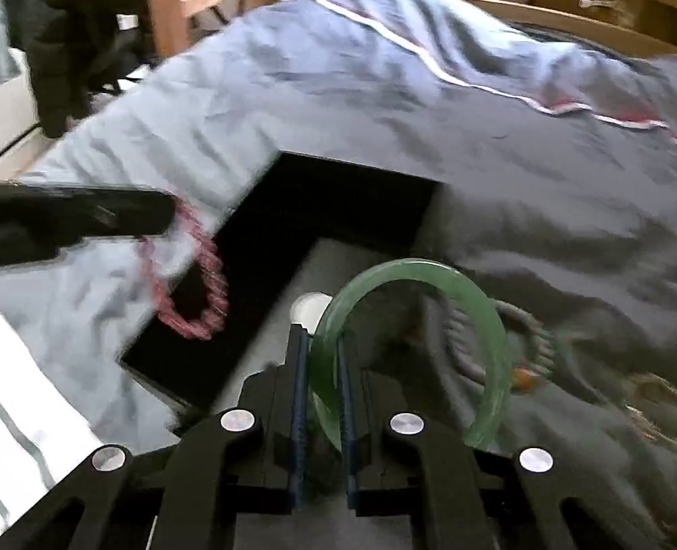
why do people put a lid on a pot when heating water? it traps the heat so the water boils faster.
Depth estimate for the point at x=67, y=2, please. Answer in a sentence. From where the picture was taken, the point at x=67, y=2 is about 82.7 cm away.
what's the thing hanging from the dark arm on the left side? a reddish-pink beaded bracelet
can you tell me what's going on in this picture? a black gripper is holding a green bangle over rumpled grey-blue fabric, with an open black box and some other bracelets around it.
